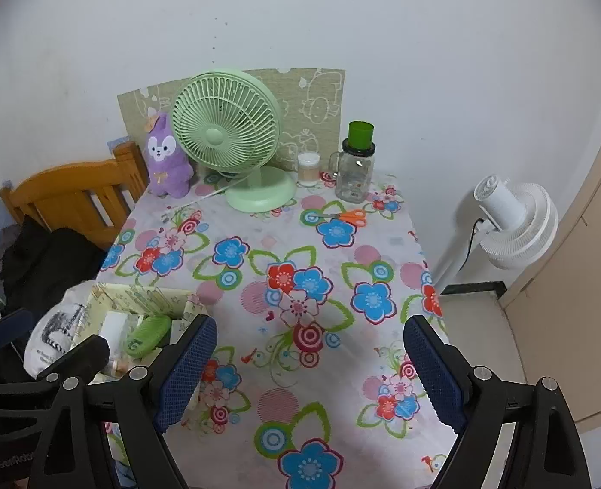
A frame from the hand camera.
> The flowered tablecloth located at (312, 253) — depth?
About 51.4 centimeters
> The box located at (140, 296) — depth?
About 35.5 centimeters
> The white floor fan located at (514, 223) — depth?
About 56.8 centimeters
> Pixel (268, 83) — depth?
About 53.5 centimeters
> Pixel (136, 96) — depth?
About 52.2 centimeters
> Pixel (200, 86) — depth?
About 35.9 centimeters
